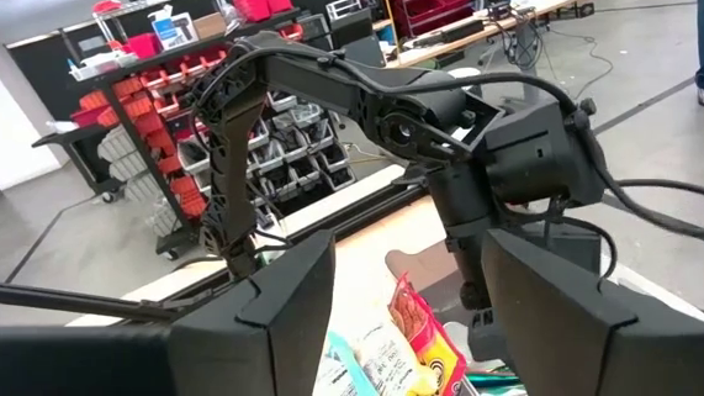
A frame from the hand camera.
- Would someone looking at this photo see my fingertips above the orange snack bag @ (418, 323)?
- yes
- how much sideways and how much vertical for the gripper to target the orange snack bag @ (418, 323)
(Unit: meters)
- right: 0.034 m, then down: 0.200 m
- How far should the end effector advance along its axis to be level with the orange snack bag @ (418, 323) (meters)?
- 0.200 m
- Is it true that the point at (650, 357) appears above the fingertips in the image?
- no
